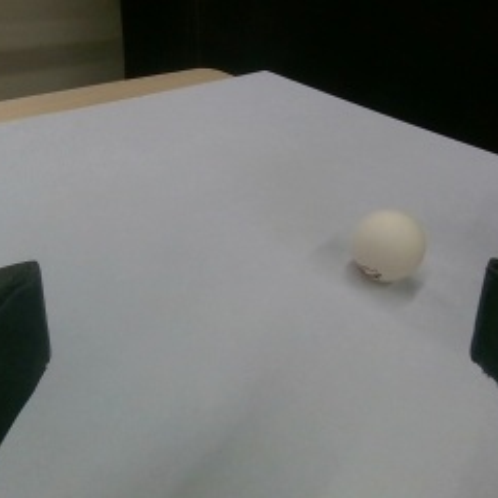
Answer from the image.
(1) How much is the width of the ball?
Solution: roughly 40 mm
